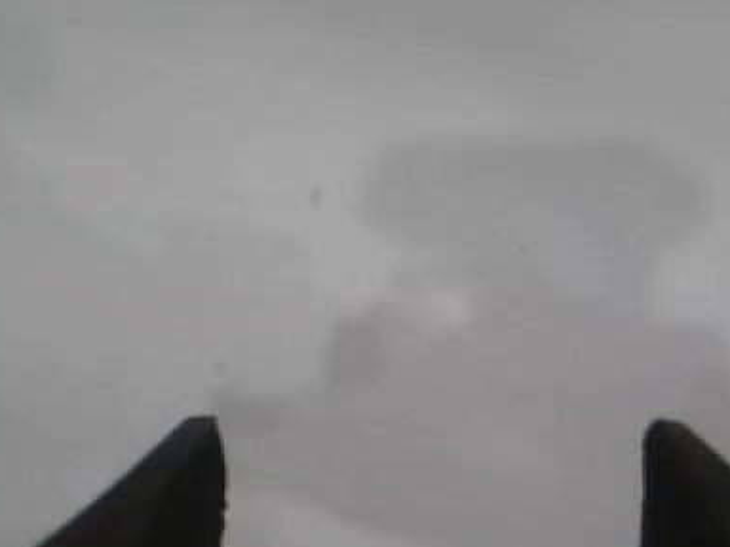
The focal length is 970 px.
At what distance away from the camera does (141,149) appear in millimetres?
285

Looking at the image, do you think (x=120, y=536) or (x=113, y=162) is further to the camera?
(x=113, y=162)

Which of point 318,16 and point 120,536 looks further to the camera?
point 318,16

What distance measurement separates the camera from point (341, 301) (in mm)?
273

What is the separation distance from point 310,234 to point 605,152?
0.279ft

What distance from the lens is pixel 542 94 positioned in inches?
10.52

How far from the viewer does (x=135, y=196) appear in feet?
0.932

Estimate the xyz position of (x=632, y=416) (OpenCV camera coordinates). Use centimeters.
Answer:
(7.1, 3.8, 25.8)

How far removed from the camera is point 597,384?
0.854ft

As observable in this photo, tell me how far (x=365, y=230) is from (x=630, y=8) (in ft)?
0.316

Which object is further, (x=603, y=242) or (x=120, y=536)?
(x=603, y=242)

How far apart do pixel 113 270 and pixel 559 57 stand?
0.140 meters

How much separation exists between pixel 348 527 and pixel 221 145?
112 millimetres

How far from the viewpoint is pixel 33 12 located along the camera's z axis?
0.292m

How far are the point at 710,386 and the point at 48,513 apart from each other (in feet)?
0.607

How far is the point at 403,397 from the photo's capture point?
269 mm

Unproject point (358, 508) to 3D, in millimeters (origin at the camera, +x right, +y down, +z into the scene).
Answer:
(-2, 64, 269)

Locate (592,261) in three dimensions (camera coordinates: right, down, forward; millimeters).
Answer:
(62, -3, 262)

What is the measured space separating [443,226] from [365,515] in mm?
82

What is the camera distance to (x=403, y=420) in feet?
0.880

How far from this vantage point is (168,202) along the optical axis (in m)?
0.282
